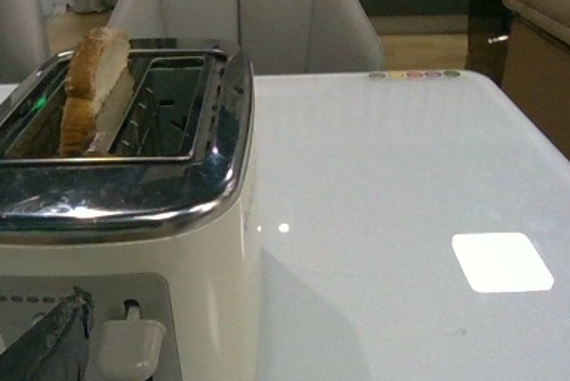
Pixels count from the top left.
remaining stroke from the fingertips to the bread near [99, 61] (cm) = 24
remaining stroke from the fingertips to the toaster near [142, 226] (cm) = 13
left or right from the jaws to the bread near [99, 61] = left
the toaster near [142, 226] lateral displacement relative to the gripper (cm) = left 6
